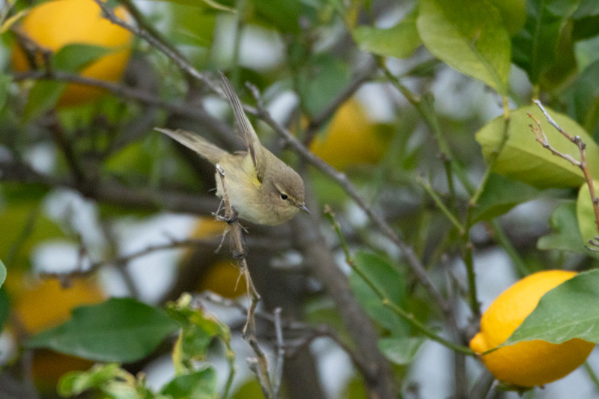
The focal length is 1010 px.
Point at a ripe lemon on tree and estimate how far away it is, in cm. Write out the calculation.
Position in the image: (525, 352)
Endpoints: (520, 281), (533, 385)
Apparent size = sqrt((533 - 520)^2 + (385 - 281)^2) = 105 px
Physical size ≈ 5.9 cm
Distance from the camera = focal length * physical size / apparent size = 1010 * 5.9 / 105 = 56.8 cm
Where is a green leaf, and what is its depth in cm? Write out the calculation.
Position in the image: (108, 331)
Endpoints: (26, 343), (177, 323)
Apparent size = sqrt((177 - 26)^2 + (343 - 323)^2) = 152 px
Physical size ≈ 10.5 cm
Distance from the camera = focal length * physical size / apparent size = 1010 * 10.5 / 152 = 69.8 cm
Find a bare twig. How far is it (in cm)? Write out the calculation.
Position in the image: (252, 292)
Endpoints: (216, 164), (268, 397)
Apparent size = sqrt((268 - 216)^2 + (397 - 164)^2) = 239 px
Physical size ≈ 12.6 cm
Distance from the camera = focal length * physical size / apparent size = 1010 * 12.6 / 239 = 53.2 cm
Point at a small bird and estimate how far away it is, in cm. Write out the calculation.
Position in the image: (249, 171)
Endpoints: (159, 128), (290, 218)
Apparent size = sqrt((290 - 159)^2 + (218 - 128)^2) = 159 px
Physical size ≈ 10.7 cm
Distance from the camera = focal length * physical size / apparent size = 1010 * 10.7 / 159 = 68.0 cm
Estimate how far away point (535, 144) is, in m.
0.58
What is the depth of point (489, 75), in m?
0.59
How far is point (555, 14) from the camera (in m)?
0.61
